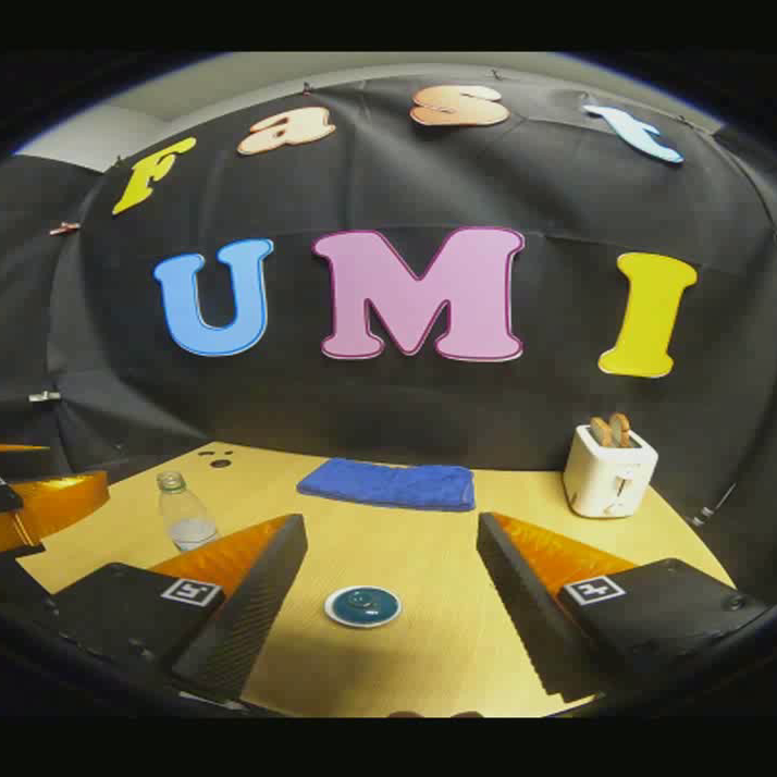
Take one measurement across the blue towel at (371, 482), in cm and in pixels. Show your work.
Real size ≈ 36.5 cm
Edge pixels: (305, 478), (474, 490)
Apparent size = √((474 − 305)² + (490 − 478)²) = 169 px
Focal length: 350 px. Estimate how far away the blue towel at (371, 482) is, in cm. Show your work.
Distance from the camera = focal length × real size / apparent size = 350 × 36.5 / 169 = 75.6 cm
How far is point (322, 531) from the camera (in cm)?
57.3
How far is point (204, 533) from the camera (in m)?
0.324
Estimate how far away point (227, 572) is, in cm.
8.8
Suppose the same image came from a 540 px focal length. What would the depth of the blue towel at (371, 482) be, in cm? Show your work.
Distance from the camera = focal length × real size / apparent size = 540 × 36.5 / 169 = 116.6 cm
